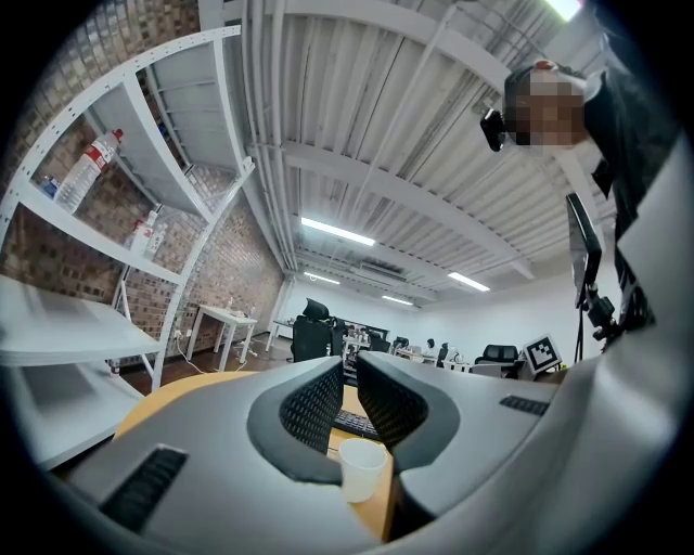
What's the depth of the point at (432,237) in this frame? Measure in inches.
108.1 in or so.
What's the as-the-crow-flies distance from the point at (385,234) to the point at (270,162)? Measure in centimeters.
224.1 cm or so.
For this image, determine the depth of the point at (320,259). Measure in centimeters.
I'd estimate 445.7 cm.
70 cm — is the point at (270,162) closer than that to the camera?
no
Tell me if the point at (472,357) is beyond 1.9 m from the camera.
yes
